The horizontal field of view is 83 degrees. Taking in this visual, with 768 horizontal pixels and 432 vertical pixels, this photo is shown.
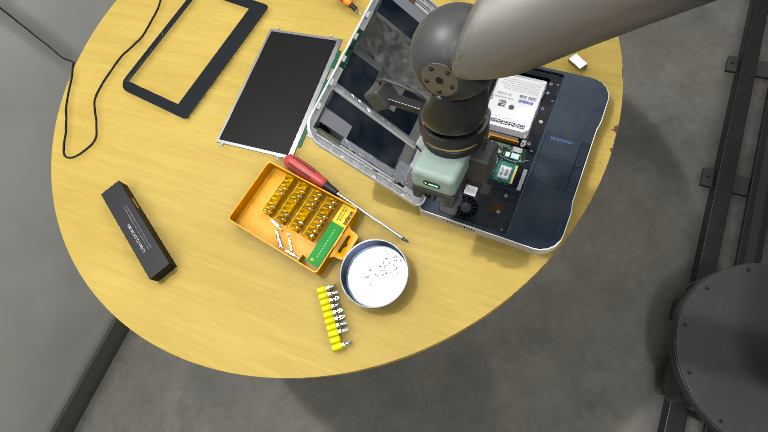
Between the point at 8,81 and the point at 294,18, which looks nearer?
the point at 294,18

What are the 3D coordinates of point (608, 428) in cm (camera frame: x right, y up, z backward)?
(57.8, -54.7, -112.5)

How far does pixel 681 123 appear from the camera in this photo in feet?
4.476

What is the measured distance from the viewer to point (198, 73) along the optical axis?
2.573 feet

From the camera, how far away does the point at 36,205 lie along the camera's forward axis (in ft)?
3.514

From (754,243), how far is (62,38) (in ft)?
5.976

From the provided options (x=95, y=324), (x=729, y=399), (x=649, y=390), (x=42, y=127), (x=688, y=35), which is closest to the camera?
(x=729, y=399)

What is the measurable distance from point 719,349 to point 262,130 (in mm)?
1033

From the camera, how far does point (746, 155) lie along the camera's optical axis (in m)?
1.296

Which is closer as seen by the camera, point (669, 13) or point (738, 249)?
point (669, 13)

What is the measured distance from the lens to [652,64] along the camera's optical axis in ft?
4.758

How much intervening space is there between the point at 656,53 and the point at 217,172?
147.9cm

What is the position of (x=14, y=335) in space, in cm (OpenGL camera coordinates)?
(-94.6, -30.6, -112.0)

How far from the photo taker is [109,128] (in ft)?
2.551

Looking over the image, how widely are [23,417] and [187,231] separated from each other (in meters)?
1.031

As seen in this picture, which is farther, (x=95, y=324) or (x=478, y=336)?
(x=95, y=324)

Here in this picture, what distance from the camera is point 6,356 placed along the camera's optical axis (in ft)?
3.667

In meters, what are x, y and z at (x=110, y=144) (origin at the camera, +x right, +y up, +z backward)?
(-0.478, 0.125, -0.764)

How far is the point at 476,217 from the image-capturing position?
1.908ft

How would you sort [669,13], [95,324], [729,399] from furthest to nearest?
[95,324]
[729,399]
[669,13]

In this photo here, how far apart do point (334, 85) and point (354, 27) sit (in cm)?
26.9

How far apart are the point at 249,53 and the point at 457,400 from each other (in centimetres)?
101.2

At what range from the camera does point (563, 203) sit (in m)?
0.562
